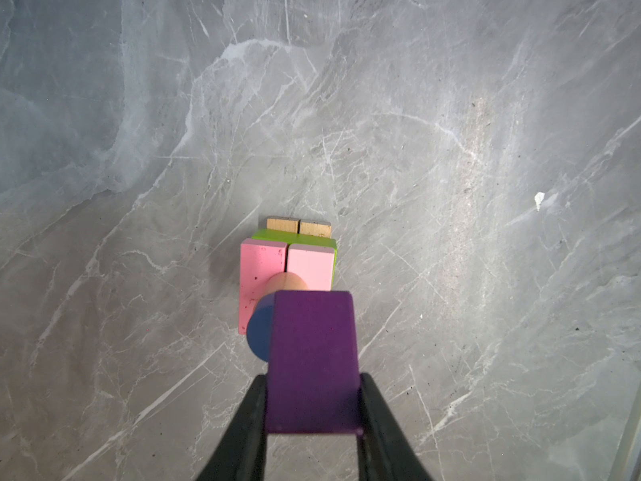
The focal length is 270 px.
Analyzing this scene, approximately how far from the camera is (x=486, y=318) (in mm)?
242

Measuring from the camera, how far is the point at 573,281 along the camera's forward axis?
9.20 inches

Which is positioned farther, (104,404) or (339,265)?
(104,404)

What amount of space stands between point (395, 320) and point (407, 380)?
0.195 ft

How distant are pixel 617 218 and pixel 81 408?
51.6 cm

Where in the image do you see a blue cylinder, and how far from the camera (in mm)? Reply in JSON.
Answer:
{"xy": [259, 335], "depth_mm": 132}

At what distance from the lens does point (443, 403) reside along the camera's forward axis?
10.26 inches

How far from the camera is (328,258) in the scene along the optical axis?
0.171 m

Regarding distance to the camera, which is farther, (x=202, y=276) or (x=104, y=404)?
(x=104, y=404)

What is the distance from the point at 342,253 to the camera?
23.2cm

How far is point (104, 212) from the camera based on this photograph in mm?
228

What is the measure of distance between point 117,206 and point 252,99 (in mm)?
144

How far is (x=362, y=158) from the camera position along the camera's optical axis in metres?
0.215

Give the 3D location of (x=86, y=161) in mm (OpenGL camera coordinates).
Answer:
(-197, 62, -219)

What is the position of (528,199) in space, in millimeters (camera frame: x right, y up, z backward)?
(166, 31, -220)

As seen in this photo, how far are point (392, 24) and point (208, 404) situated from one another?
34.7 centimetres

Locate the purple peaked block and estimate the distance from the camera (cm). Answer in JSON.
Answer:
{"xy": [313, 358], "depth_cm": 9.0}

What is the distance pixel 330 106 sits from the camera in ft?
0.681
